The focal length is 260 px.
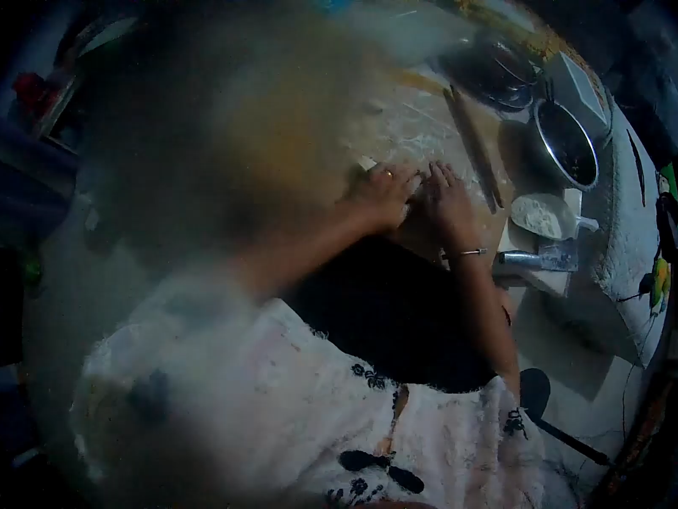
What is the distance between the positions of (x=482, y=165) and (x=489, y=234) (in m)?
0.141

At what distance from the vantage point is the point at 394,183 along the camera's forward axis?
38.5cm

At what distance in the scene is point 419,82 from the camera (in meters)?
0.458

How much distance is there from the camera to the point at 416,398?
7.02 inches

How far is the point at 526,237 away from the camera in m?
0.444

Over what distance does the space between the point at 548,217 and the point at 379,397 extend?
0.530 m

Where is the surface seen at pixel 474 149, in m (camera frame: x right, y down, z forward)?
(0.268, -0.215, 0.443)

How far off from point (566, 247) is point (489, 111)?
38.1cm

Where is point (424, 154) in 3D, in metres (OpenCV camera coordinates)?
(0.156, -0.188, 0.441)

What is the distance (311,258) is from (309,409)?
7.93 inches

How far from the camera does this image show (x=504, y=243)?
434mm

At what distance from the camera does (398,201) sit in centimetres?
37.8

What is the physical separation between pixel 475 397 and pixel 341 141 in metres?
0.421

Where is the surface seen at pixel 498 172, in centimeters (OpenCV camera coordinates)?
(31.9, -17.0, 43.8)

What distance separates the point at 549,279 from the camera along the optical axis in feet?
1.452

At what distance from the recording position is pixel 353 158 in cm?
41.7

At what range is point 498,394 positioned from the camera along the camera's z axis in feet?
0.628
